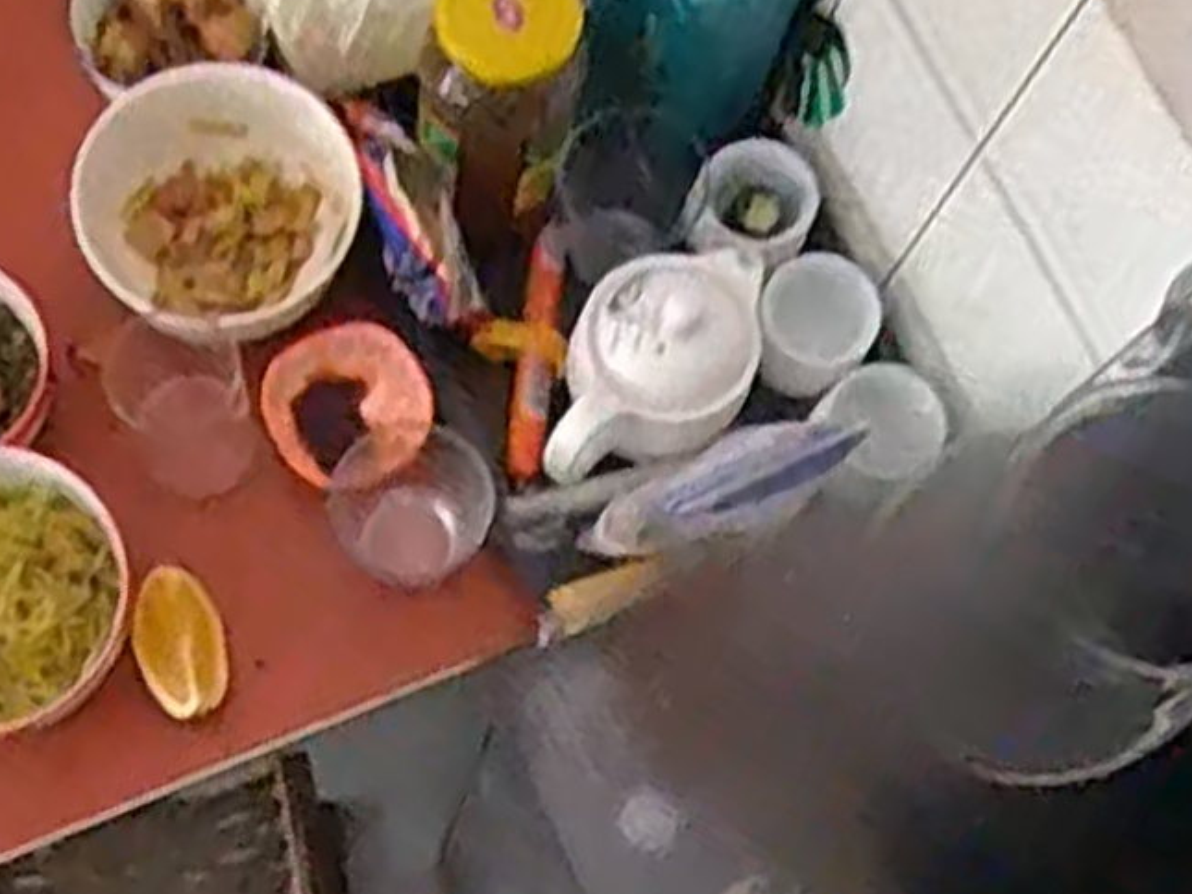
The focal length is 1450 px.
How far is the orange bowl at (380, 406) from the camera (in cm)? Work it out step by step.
Opposite edges: (259, 405), (434, 405)
True size: about 9.8 cm
Size in pixels = 434 - 259 = 175 px
Distance from the camera = focal length * true size / size in pixels = 1450 * 9.8 / 175 = 81.2 cm
